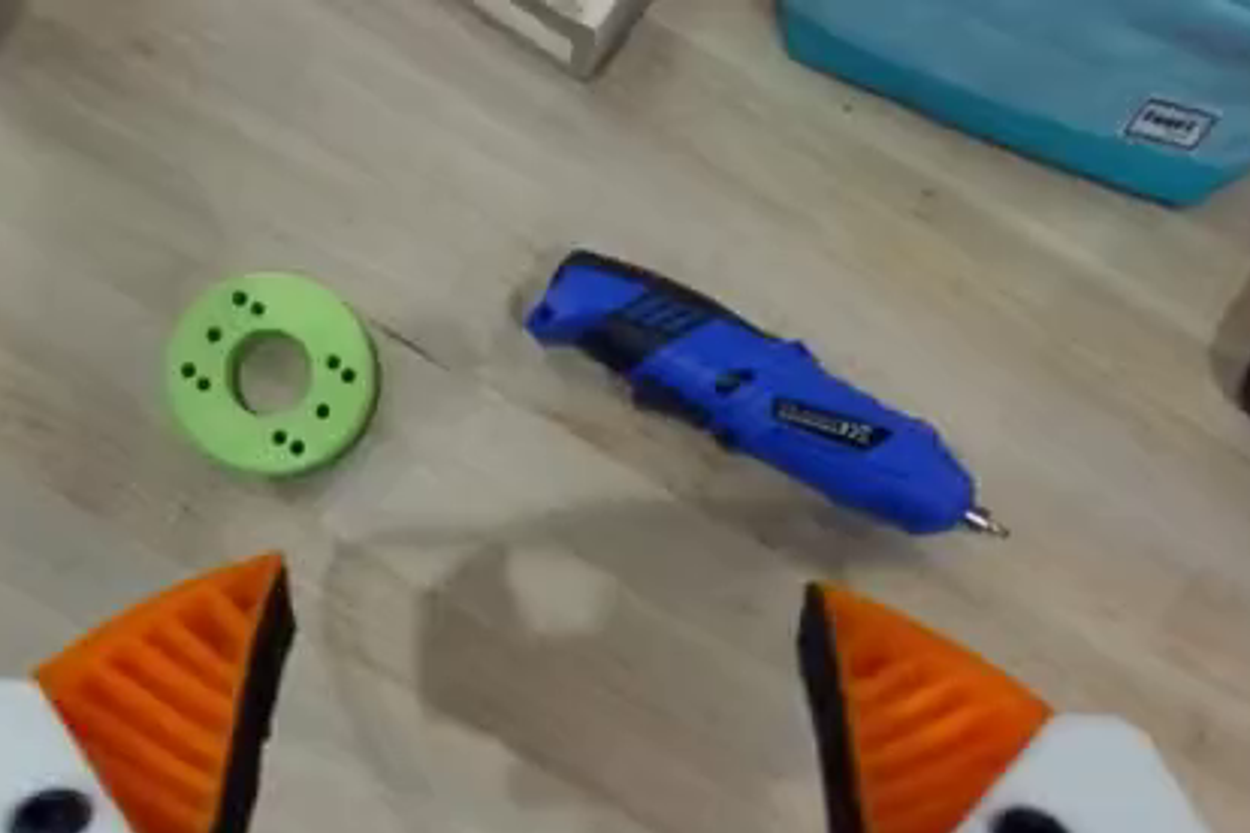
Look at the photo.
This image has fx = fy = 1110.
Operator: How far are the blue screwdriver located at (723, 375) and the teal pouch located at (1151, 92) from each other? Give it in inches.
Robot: It's about 8 inches.
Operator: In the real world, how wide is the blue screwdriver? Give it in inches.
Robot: It's about 2 inches across.
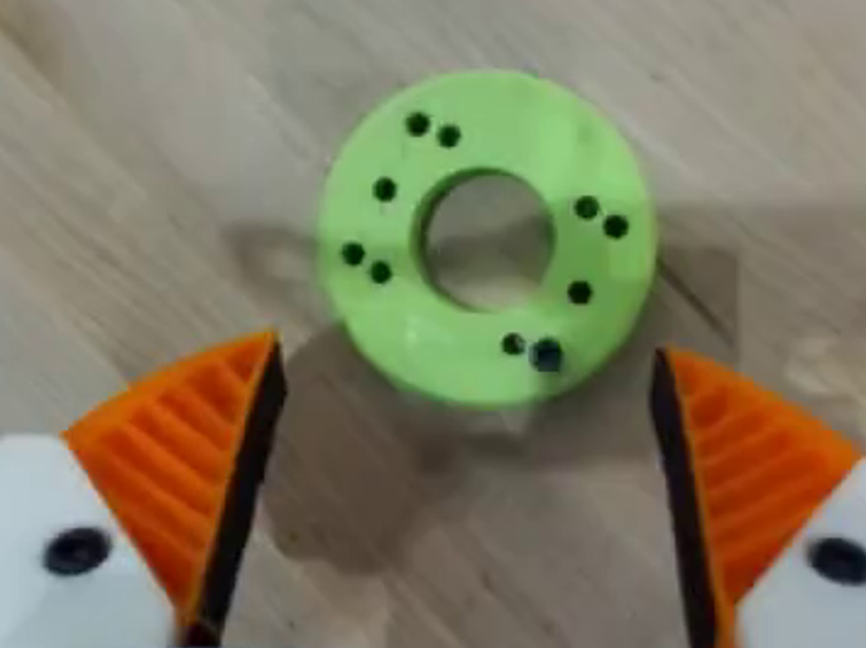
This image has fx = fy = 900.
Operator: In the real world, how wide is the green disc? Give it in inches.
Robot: It's about 3 inches across.
